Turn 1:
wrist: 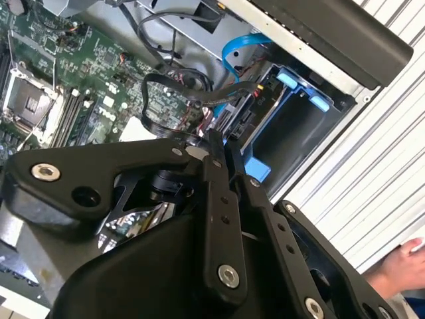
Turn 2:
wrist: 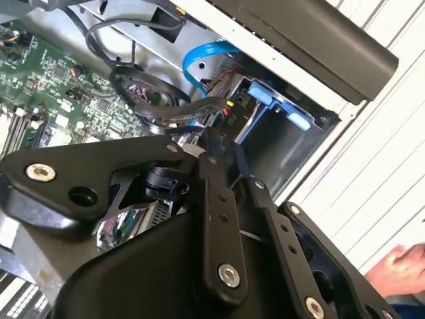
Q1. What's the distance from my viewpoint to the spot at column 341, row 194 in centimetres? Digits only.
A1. 36.8

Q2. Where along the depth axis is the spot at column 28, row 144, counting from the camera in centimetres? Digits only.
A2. 31.8

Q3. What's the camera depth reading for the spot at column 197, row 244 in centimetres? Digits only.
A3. 7.6

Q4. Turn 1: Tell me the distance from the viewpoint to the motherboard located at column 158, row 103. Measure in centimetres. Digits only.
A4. 36.2

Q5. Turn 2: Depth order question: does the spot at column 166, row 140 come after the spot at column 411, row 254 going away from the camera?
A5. Nope

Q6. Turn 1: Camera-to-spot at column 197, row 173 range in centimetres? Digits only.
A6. 11.6

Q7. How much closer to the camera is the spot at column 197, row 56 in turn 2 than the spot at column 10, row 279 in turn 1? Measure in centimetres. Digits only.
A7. 16.4

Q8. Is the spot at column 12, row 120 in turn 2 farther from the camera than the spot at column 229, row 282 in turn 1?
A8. Yep

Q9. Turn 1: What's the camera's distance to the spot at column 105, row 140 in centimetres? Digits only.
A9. 39.3

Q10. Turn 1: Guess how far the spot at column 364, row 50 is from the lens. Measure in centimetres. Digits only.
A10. 17.7

